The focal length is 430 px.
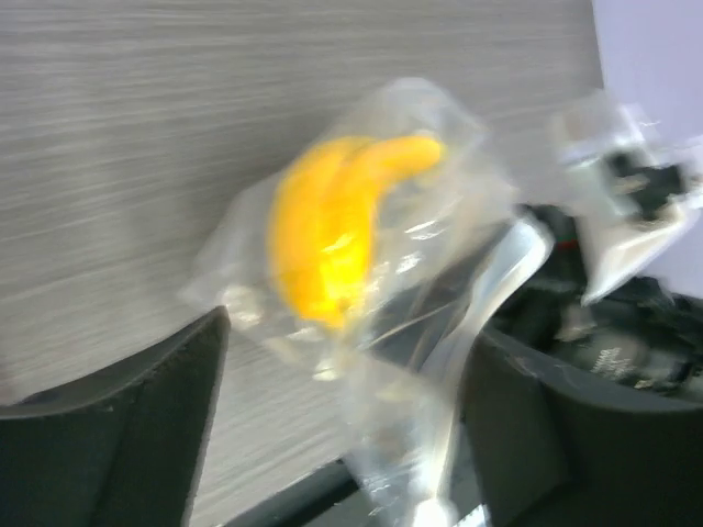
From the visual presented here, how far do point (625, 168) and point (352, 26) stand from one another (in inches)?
13.26

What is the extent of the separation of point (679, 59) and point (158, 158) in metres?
0.679

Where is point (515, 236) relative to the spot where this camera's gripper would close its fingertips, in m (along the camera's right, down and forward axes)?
(0.077, -0.031, 0.045)

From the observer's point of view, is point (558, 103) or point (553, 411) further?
point (558, 103)

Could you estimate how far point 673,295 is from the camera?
209mm

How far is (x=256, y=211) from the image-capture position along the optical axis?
1.186 ft

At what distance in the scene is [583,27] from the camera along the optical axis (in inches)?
23.69

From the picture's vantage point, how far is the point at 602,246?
6.47 inches

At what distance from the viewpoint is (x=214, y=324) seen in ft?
0.444

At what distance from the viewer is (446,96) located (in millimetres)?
468

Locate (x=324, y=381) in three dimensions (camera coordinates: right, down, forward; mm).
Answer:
(-26, 106, 394)

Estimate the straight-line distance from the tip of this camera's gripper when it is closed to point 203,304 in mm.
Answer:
223

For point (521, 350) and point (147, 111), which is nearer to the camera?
point (521, 350)

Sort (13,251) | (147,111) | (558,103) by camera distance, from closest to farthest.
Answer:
(13,251), (147,111), (558,103)

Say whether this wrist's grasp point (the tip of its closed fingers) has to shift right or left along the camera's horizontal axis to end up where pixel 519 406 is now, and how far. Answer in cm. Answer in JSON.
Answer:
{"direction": "right", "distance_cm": 4.2}

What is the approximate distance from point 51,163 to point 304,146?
19.1 centimetres

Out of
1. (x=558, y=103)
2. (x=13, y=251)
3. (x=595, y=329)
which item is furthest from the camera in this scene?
(x=558, y=103)

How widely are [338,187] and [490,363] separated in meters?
0.102

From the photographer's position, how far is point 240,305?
355 mm

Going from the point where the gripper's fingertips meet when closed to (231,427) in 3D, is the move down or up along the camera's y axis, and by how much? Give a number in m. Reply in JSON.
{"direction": "down", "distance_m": 0.115}

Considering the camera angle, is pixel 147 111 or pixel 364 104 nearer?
pixel 147 111

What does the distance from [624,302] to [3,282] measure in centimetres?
35.9

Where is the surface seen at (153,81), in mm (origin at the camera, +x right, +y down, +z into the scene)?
(-149, -138, 319)

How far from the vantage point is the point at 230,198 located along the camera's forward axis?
35.0cm

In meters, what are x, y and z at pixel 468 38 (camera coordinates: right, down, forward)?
(0.132, -0.258, 0.486)

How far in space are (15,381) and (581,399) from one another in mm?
335

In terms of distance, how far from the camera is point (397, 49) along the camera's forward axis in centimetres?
43.5
